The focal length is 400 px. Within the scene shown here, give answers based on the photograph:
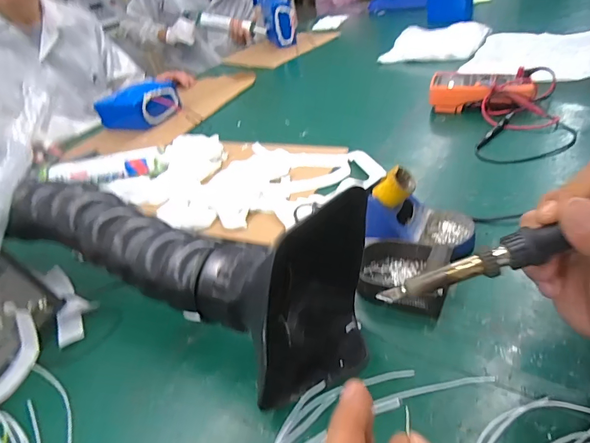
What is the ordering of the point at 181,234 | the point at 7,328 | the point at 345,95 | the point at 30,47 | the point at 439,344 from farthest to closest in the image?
the point at 345,95, the point at 30,47, the point at 7,328, the point at 181,234, the point at 439,344

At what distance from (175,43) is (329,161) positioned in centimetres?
110.0

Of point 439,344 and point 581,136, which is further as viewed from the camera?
point 581,136

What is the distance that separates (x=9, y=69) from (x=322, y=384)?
118.1 centimetres

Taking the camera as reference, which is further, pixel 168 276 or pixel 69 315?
pixel 69 315

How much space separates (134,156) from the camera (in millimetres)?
742

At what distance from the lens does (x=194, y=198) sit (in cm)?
63.9

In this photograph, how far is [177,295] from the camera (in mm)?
376

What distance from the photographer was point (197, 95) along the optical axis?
113.5cm

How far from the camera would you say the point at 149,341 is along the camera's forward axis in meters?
0.470

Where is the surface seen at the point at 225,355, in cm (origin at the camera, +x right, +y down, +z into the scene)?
(-6.9, 13.4, 41.1)

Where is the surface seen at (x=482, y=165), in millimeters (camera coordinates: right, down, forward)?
(278, -83, 571)

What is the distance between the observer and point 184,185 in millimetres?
686

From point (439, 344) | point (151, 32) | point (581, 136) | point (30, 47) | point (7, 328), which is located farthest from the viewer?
point (151, 32)

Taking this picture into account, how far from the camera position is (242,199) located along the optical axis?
2.006ft

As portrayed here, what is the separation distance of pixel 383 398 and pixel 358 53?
4.080 feet

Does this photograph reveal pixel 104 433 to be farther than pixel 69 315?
No

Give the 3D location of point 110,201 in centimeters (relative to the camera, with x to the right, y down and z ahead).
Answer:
(-19.8, -2.2, 45.5)

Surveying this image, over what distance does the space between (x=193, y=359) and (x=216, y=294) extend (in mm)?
115

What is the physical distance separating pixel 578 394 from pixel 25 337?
0.540m

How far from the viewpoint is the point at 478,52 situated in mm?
891

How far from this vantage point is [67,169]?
2.497ft

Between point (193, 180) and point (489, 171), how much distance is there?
0.473 metres
